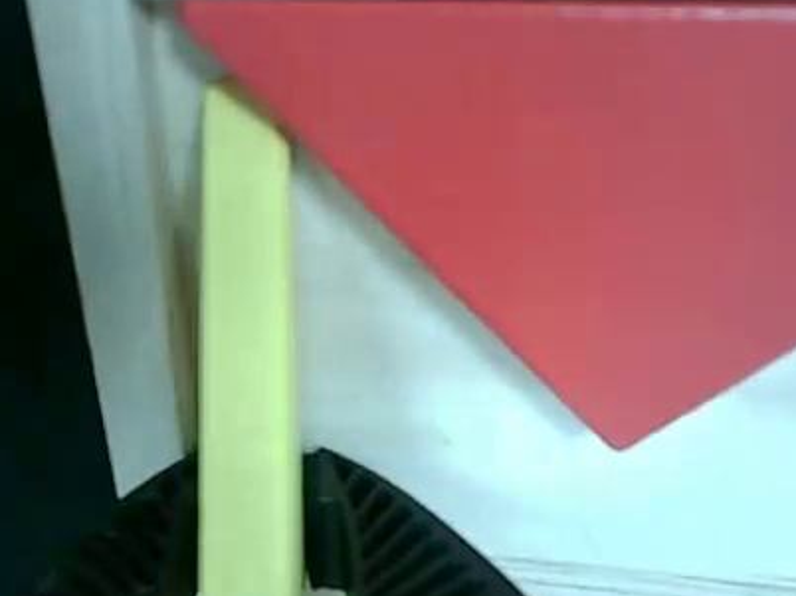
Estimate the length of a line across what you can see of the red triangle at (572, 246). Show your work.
Physical size ≈ 5.0 cm
Endpoints: (572, 0), (572, 408)
Apparent size = 408 - 0 = 408 px
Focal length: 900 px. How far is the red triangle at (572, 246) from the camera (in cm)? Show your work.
Distance from the camera = focal length × physical size / apparent size = 900 × 5.0 / 408 = 11.0 cm
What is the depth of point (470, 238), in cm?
10.7
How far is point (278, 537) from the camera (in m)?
0.105
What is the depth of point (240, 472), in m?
0.106
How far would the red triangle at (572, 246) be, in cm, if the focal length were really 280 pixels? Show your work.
Distance from the camera = focal length × physical size / apparent size = 280 × 5.0 / 408 = 3.4 cm
